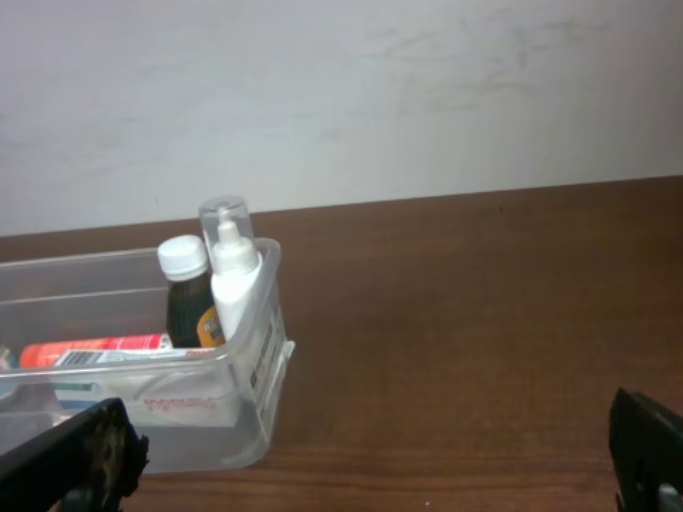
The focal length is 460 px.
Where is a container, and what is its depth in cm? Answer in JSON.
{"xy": [78, 297], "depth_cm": 36.9}
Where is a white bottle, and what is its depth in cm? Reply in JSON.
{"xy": [236, 258], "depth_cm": 30.0}
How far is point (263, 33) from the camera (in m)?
0.54
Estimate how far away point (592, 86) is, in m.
0.54
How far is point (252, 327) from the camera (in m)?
0.26
